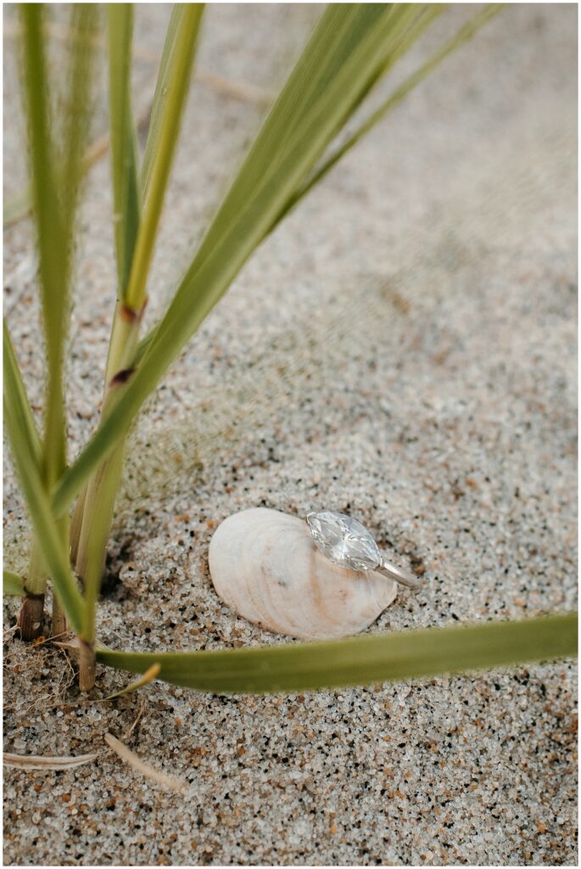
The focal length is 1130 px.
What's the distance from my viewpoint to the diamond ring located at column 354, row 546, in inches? 7.8 inches
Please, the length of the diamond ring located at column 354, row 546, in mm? 23 millimeters
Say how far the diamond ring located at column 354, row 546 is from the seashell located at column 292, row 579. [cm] 1.2 centimeters
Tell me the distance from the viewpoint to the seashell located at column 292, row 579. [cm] 19.3 centimeters
